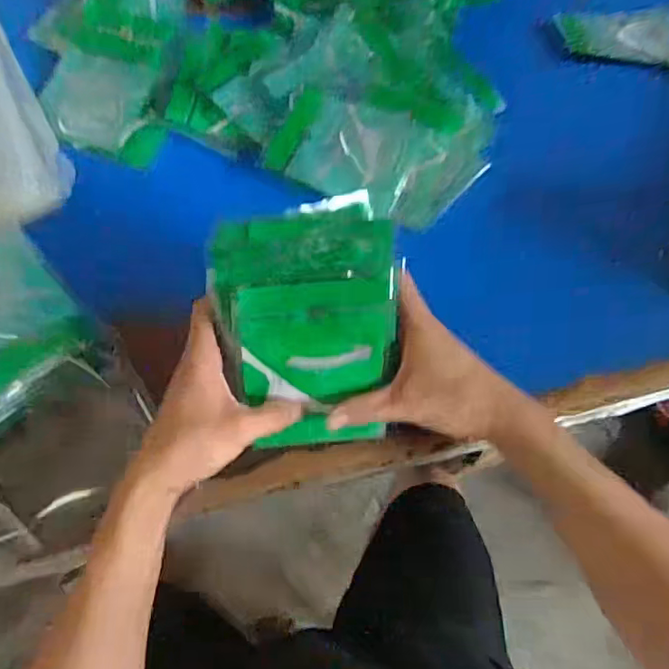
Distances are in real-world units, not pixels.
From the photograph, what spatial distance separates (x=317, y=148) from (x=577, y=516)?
1.328ft

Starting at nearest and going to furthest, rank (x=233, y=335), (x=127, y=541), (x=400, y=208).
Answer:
(x=127, y=541) < (x=233, y=335) < (x=400, y=208)

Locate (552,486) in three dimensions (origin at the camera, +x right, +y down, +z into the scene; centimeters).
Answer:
(14.4, 10.5, 38.7)

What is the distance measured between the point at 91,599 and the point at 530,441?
30.1cm

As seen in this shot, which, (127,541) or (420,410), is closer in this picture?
(127,541)

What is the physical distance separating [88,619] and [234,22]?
1.966ft

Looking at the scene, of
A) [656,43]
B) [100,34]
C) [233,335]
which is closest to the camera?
[233,335]

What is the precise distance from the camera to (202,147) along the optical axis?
586 mm

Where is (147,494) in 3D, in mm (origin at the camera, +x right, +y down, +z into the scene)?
(-122, 105, 349)

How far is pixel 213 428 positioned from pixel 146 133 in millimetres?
358

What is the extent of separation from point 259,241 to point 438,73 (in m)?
0.357

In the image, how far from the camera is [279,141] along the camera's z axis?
591 millimetres

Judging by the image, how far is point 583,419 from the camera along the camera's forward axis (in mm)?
540

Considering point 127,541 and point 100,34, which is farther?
point 100,34

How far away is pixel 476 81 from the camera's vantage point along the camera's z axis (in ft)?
2.118

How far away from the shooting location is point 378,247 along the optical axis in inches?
15.66

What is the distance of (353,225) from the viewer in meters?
0.396

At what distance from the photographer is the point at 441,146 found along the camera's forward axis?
59.5 centimetres

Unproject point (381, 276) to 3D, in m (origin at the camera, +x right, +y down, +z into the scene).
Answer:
(0.030, -0.036, 0.398)

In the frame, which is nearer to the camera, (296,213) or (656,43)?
(296,213)

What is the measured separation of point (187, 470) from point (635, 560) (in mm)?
284

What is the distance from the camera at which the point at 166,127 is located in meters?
0.594

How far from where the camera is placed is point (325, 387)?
417 millimetres
